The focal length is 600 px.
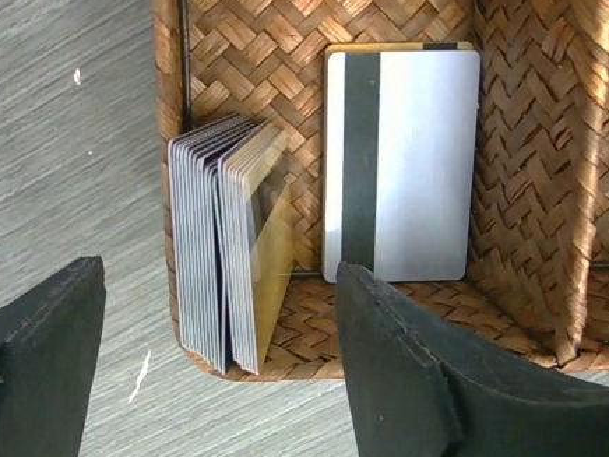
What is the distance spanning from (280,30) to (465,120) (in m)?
0.074

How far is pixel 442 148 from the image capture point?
0.225 m

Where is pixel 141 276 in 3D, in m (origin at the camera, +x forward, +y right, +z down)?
(0.235, -0.065, 0.019)

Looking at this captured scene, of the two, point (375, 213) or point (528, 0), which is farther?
point (375, 213)

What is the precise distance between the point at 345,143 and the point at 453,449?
0.155m

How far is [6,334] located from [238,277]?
0.069 metres

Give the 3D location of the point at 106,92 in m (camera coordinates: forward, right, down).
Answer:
(0.212, -0.073, -0.050)

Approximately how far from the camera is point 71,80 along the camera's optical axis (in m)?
0.209

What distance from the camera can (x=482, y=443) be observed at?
2.70 inches

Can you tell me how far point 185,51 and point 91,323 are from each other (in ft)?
0.372

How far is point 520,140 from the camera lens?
19.4 centimetres

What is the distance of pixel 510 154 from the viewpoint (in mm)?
200

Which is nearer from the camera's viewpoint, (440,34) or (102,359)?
(440,34)

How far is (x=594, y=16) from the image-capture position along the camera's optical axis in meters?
0.154

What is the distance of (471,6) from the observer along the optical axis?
0.221 metres

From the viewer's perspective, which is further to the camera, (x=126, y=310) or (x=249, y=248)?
(x=126, y=310)

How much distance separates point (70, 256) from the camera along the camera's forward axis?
228 mm

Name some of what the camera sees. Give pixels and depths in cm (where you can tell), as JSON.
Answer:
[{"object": "tan-orange card", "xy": [273, 266]}, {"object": "brown wicker basket", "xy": [530, 41], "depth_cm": 18.3}]
